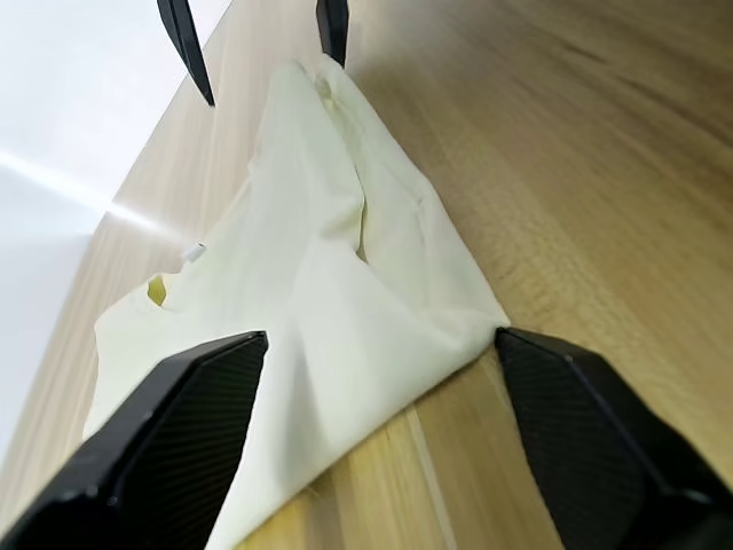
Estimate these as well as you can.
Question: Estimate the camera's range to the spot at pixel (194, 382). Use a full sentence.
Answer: The distance between the lens and the spot at pixel (194, 382) is 7 cm.

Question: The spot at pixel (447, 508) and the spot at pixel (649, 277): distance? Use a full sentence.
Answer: The spot at pixel (447, 508) and the spot at pixel (649, 277) are 8 cm apart.

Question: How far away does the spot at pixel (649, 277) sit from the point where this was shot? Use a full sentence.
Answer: Relative to the camera, the spot at pixel (649, 277) sits at a depth of 9 cm.

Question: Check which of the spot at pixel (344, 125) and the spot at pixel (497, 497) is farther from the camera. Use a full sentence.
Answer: Between the spot at pixel (344, 125) and the spot at pixel (497, 497), the greater distance from the camera belongs to the spot at pixel (344, 125).

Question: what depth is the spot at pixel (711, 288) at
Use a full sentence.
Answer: From the viewpoint of this photo, the spot at pixel (711, 288) is 8 cm away.

